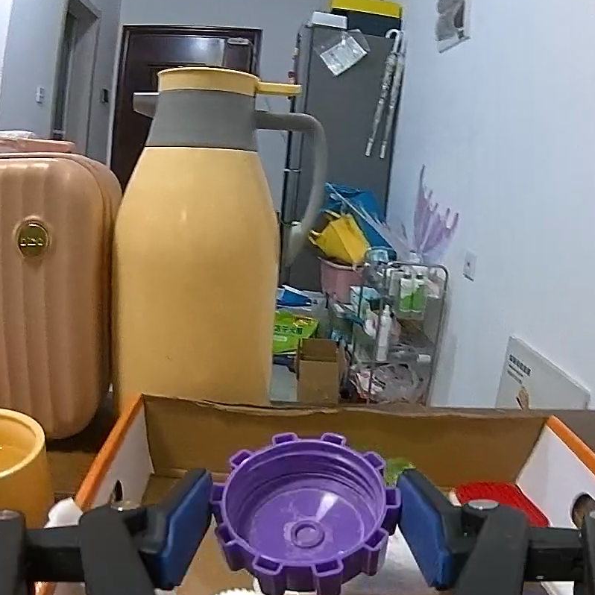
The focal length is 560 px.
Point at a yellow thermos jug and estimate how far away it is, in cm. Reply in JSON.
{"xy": [194, 229], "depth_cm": 39.3}
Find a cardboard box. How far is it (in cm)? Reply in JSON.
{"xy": [318, 360], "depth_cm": 217.5}
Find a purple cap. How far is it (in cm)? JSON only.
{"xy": [306, 515], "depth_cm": 15.1}
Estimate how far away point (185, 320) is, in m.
0.409
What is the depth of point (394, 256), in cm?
231.7
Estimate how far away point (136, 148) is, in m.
4.264
